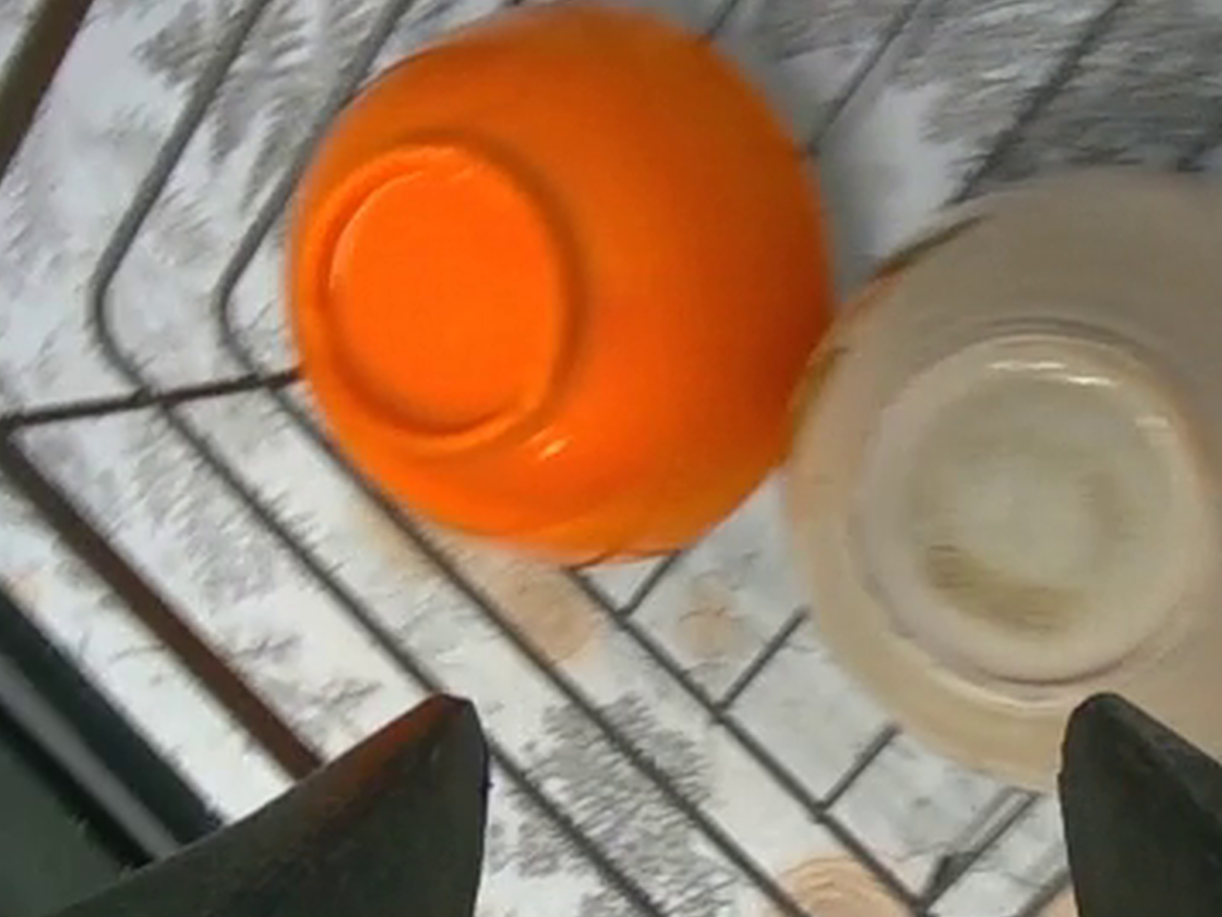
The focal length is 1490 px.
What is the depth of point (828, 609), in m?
0.251
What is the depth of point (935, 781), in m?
0.334
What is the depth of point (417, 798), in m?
0.120
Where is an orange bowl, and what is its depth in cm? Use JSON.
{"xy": [557, 238], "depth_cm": 25.8}
